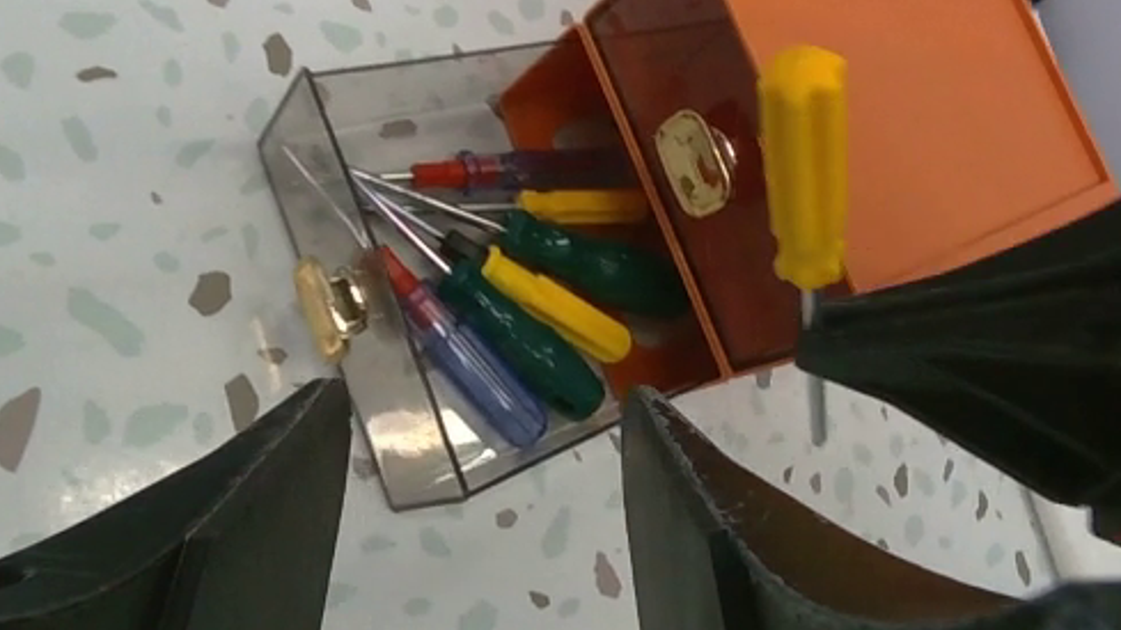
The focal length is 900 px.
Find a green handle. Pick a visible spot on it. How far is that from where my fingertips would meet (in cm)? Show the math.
Where the fingertips would meet: at (483, 402), depth ≈ 14.8 cm
Green handle: at (546, 363), depth ≈ 37.2 cm
Forward = object depth - fingertip depth = 37.2 - 14.8 = 22.4 cm
Right of the fingertips ≈ 1.4 cm
Down from the fingertips ≈ 2.1 cm
Straight-line distance = √(forward² + right² + down²) = √(22.4² + 1.4² + 2.1²) = 22.5 cm
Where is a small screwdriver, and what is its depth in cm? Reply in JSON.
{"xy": [801, 88], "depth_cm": 16.3}
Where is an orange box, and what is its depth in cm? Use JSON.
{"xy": [973, 154], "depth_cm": 38.2}
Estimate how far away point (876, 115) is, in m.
0.350
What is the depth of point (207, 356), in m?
0.331
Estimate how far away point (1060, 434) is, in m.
0.214
